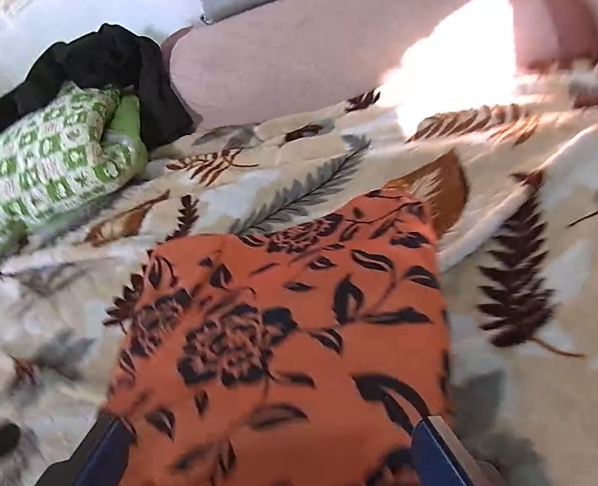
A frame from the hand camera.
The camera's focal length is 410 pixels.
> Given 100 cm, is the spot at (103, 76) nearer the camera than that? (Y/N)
Y
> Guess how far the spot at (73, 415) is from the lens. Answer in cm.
Looks like 30.3 cm.
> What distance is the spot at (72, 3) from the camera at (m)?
Roughly 0.765 m.
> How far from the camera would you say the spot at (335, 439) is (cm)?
It's 18.1 cm away.
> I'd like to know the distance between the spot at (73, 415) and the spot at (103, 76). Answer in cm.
Around 60.0 cm.
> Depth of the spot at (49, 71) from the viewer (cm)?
I'd estimate 64.1 cm.
